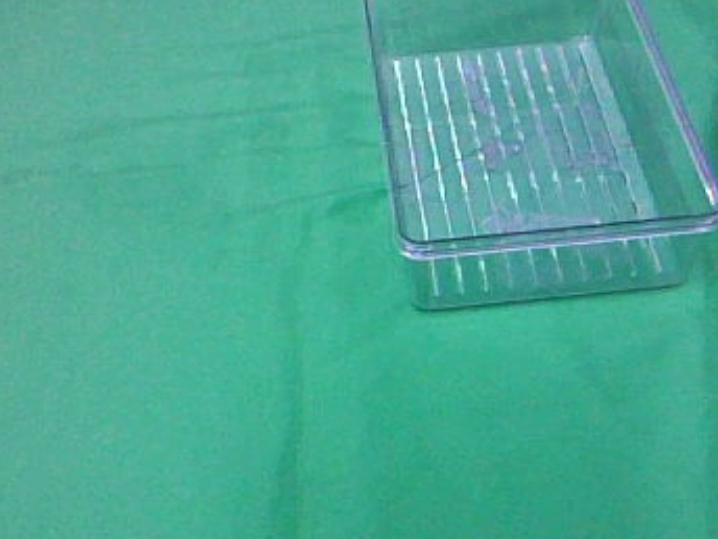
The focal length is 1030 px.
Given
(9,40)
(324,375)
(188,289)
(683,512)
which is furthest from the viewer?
(9,40)

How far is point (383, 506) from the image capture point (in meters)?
0.388

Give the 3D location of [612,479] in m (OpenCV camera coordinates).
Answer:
(0.096, 0.080, 0.390)

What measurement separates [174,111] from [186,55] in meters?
0.045

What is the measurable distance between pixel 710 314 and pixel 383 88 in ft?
0.603

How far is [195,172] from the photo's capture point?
506mm

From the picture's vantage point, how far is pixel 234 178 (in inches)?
19.73

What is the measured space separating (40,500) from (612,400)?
226 mm

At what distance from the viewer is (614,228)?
1.341ft

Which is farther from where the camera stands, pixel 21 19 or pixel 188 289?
pixel 21 19

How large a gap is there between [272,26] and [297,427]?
0.845 feet

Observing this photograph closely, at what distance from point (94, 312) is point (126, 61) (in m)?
0.169

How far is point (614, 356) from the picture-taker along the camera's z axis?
0.425m

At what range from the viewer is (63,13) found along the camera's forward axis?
23.22 inches

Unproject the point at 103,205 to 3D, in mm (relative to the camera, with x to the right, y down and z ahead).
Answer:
(-121, -30, 493)

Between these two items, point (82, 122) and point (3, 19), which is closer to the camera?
point (82, 122)

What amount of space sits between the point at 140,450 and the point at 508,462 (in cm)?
14.4

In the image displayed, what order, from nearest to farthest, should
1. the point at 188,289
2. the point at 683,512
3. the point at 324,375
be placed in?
the point at 683,512 < the point at 324,375 < the point at 188,289

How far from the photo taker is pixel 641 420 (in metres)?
0.405

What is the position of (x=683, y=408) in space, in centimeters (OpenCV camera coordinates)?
(12.9, 5.5, 40.8)

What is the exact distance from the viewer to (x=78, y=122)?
20.91 inches

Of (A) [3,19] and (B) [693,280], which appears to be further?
(A) [3,19]

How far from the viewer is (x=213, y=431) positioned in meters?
0.412
